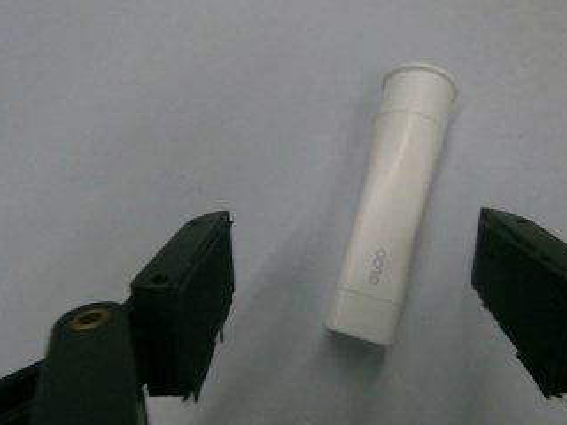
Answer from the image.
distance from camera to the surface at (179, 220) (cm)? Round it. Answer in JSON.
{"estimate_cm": 14}
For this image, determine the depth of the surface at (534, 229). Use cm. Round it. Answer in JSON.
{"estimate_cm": 8}
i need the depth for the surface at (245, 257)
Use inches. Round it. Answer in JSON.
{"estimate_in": 5}
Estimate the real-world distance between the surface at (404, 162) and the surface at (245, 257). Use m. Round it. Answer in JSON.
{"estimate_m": 0.06}
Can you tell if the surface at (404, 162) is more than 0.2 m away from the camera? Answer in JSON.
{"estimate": false}
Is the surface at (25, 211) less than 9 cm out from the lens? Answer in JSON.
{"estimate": false}
